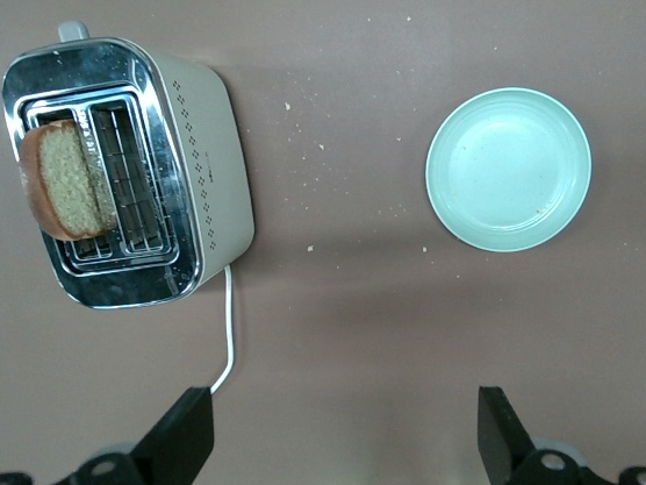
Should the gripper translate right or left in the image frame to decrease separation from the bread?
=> left
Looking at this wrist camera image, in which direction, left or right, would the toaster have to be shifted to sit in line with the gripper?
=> right
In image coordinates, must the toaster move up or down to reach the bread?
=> down
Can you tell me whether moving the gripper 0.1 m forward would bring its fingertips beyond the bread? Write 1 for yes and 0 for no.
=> 0
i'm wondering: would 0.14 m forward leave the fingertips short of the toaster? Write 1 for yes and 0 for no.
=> 1
